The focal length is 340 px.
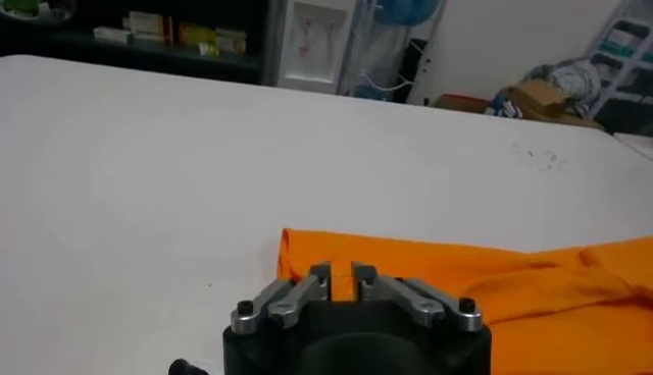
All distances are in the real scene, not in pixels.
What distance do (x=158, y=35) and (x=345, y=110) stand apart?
142.8cm

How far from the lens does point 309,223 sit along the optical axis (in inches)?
13.82

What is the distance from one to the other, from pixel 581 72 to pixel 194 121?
254.5cm

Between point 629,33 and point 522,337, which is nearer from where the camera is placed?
point 522,337

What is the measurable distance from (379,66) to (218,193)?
1884mm

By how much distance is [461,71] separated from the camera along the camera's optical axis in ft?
7.098

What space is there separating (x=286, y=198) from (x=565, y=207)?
412mm

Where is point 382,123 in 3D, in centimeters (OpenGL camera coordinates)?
(9.1, 11.5, -57.9)

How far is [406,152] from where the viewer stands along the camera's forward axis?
517 mm

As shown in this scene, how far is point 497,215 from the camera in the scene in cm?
43.3

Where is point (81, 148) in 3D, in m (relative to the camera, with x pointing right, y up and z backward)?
(-0.275, 0.047, -0.368)

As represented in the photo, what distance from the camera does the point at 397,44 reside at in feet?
6.465

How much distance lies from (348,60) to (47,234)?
6.248 feet

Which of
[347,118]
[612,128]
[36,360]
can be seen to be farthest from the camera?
[612,128]

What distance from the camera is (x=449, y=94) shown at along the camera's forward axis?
88.08 inches

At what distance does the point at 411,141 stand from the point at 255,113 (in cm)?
25.3

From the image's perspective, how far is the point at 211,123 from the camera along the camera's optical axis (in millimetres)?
464

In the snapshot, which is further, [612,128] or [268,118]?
[612,128]

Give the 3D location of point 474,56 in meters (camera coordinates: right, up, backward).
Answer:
(0.924, 0.851, -2.115)

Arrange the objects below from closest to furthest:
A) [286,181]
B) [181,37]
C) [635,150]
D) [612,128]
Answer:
[286,181], [635,150], [181,37], [612,128]

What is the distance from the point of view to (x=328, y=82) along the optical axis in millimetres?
1639

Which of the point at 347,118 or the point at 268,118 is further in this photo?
the point at 347,118

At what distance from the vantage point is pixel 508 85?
2.292 meters
